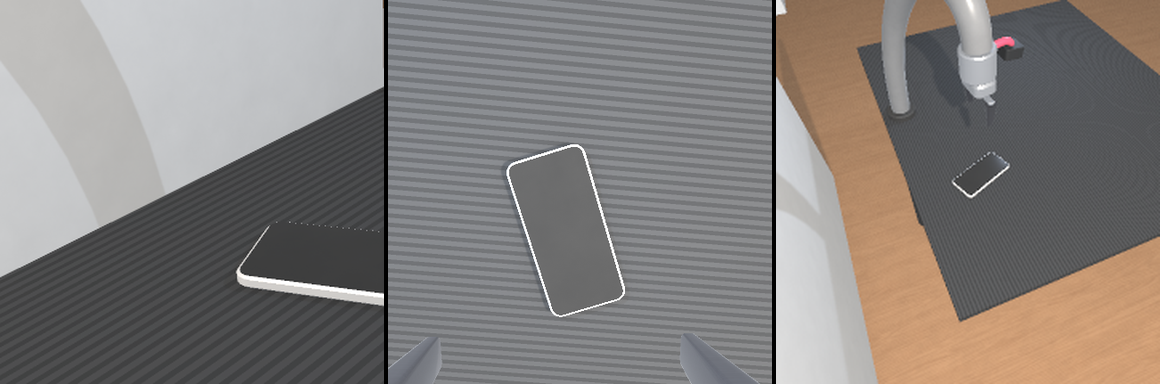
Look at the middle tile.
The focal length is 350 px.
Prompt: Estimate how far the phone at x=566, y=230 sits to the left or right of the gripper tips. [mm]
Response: right by 6

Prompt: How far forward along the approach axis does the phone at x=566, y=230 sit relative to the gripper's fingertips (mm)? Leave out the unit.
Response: 204

